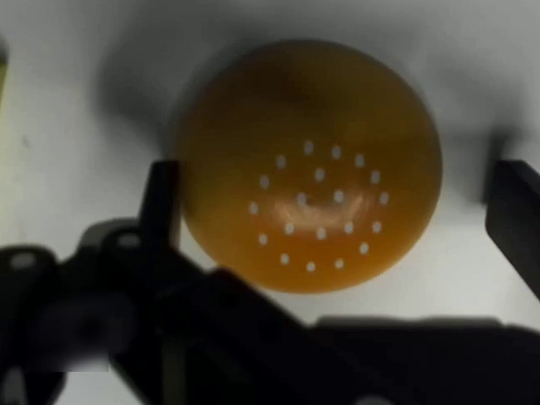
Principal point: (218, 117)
Suppose the camera sits at the origin with axes x right, y up, z forward. Where, in centimetres, is the bun?

2.0, -1.3, 14.0

